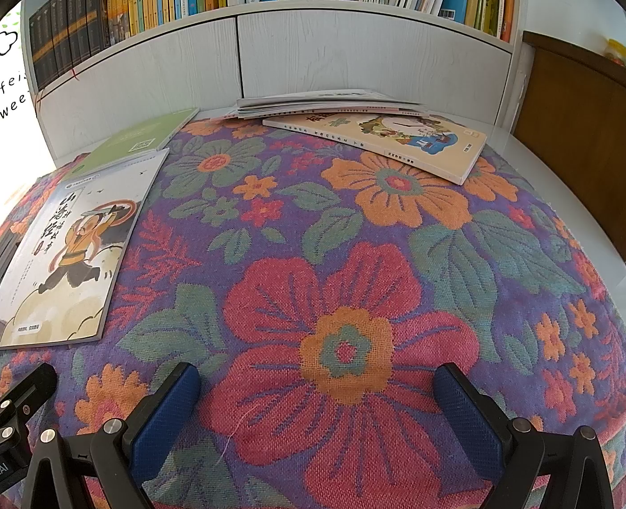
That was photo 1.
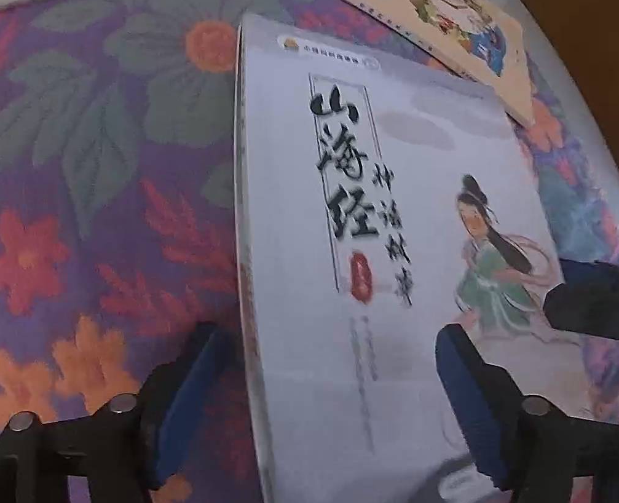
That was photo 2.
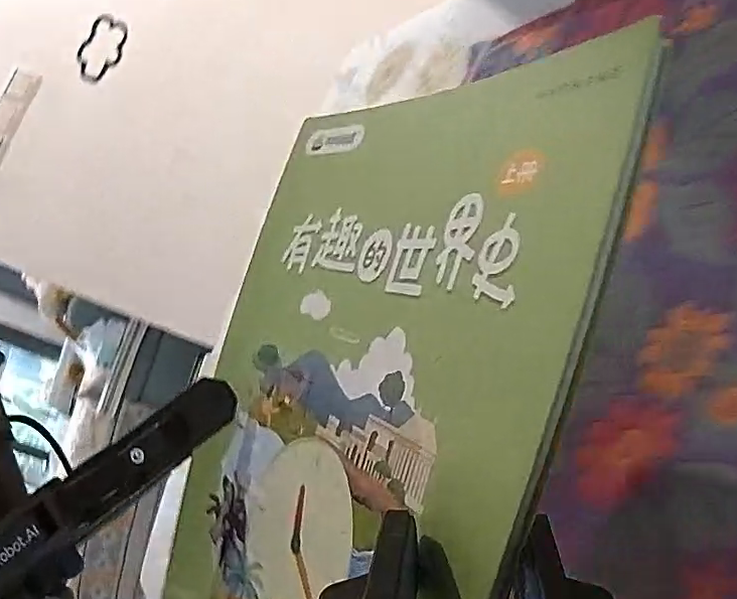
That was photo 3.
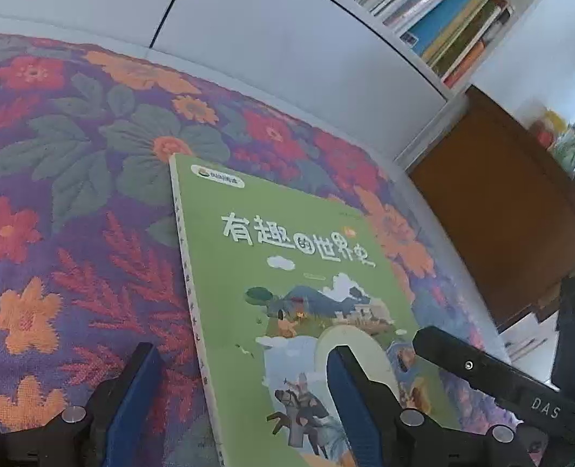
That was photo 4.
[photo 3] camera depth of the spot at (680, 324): 0.230 meters
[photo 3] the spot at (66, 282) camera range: 1.421 meters
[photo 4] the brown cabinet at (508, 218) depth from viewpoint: 0.456 meters
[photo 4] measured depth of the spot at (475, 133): 0.537 meters
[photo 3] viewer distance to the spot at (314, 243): 0.191 meters
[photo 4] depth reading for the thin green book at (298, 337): 0.155 meters
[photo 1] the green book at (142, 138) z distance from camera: 0.293 meters
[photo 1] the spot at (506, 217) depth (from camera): 0.176 meters
